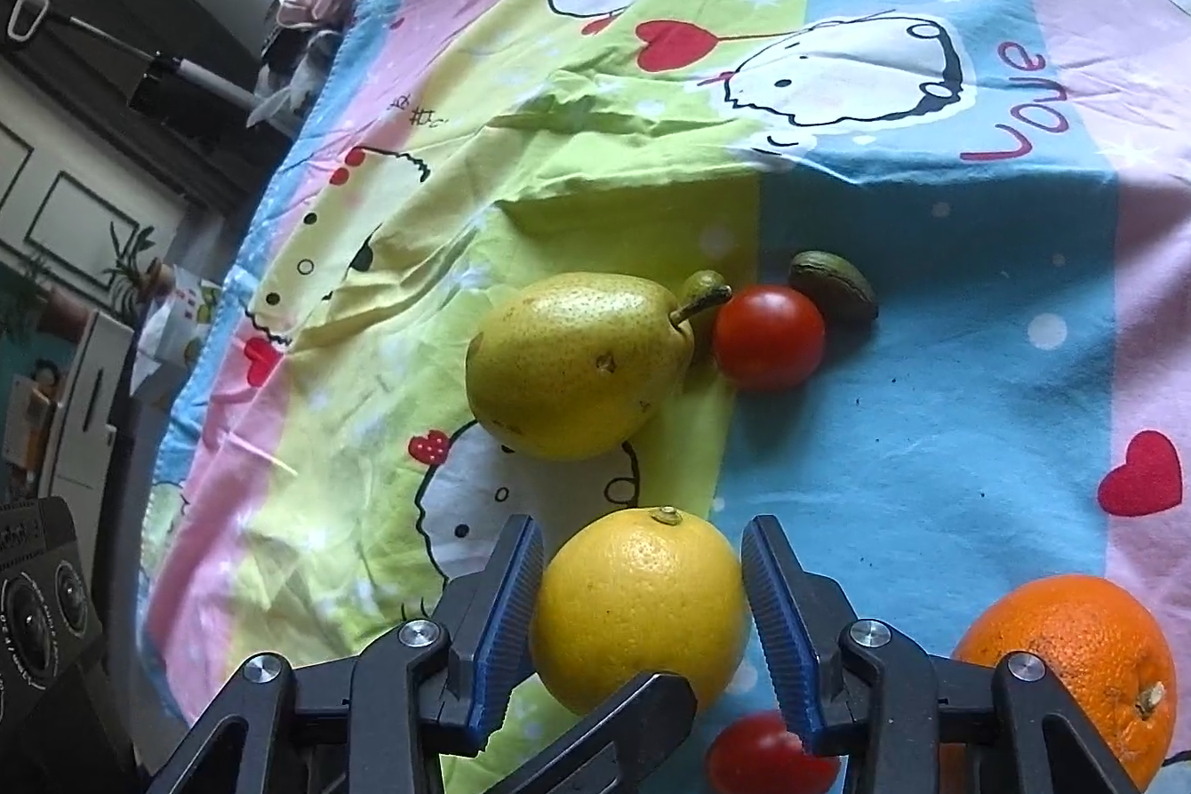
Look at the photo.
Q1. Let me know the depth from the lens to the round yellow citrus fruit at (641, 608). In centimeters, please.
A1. The round yellow citrus fruit at (641, 608) sits about 11 centimeters away.

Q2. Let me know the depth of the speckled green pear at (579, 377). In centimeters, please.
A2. The speckled green pear at (579, 377) sits about 13 centimeters away.

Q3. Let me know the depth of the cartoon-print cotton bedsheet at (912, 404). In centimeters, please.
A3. The cartoon-print cotton bedsheet at (912, 404) sits about 14 centimeters away.

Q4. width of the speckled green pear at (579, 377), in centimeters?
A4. 6 centimeters

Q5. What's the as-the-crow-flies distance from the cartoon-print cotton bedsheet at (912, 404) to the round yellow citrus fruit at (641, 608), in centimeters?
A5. approx 10 centimeters

